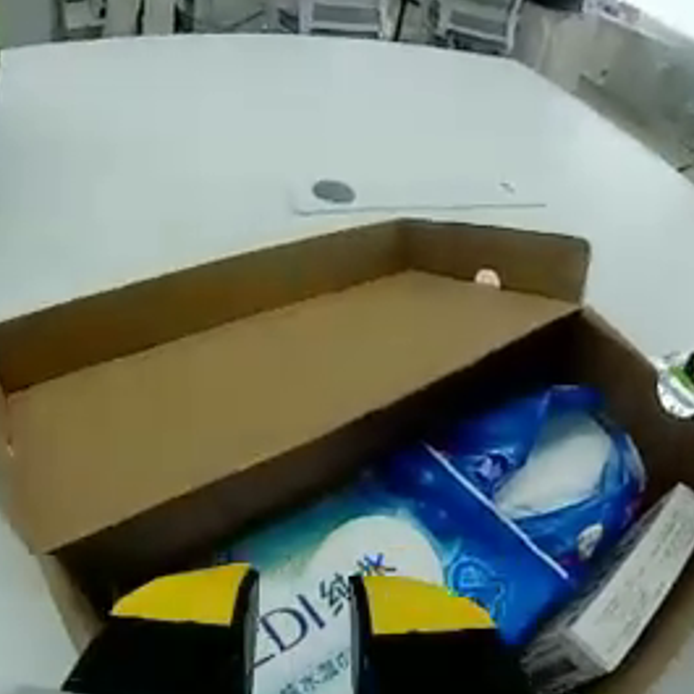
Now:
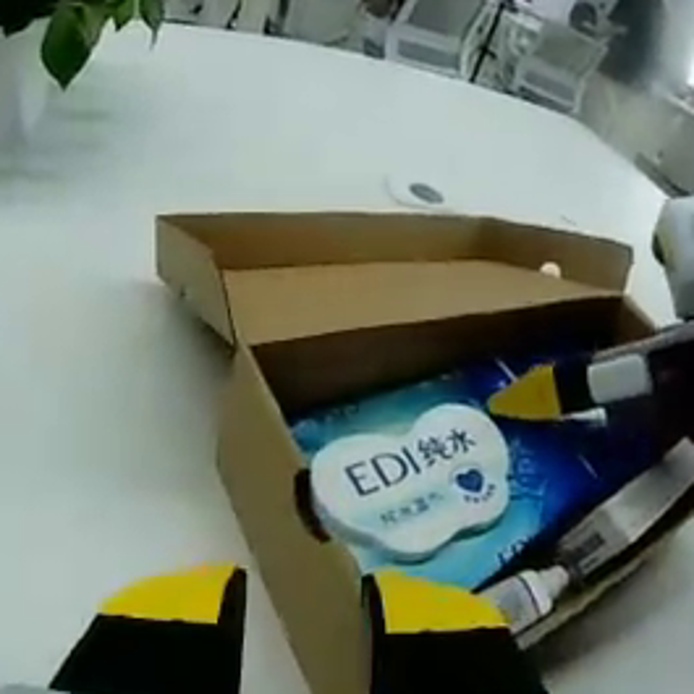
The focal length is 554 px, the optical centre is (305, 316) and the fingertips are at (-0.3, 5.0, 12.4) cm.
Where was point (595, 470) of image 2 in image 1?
[560, 564]
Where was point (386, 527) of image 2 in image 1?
out of view
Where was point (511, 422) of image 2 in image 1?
[448, 523]
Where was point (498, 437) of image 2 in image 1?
[428, 549]
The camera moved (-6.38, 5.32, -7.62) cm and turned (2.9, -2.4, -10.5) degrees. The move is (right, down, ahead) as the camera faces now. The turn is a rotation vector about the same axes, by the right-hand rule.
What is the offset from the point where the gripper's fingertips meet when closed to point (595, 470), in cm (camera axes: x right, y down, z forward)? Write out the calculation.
Match in image 1: (560, 564)
Lens distortion: too large to triangulate
Estimated depth ~ 27.5 cm
Right of the camera ~ 16.5 cm
Down from the camera ~ 8.7 cm
From the fingertips = (right, down, depth) - fingertips = (16.5, 8.7, 27.5) - (-0.3, 5.0, 12.4) = (16.8, 3.7, 15.1) cm
If I closed now, would that point be between the fingertips? no
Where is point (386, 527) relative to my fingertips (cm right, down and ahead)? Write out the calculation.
Match in image 1: out of view, so can't triangulate
Estimated depth ~ 23.5 cm
Right of the camera ~ 3.6 cm
Down from the camera ~ 9.5 cm
From the fingertips = (right, down, depth) - fingertips = (3.6, 9.5, 23.5) - (-0.3, 5.0, 12.4) = (3.9, 4.5, 11.1) cm
If I closed now, would that point be between the fingertips? no
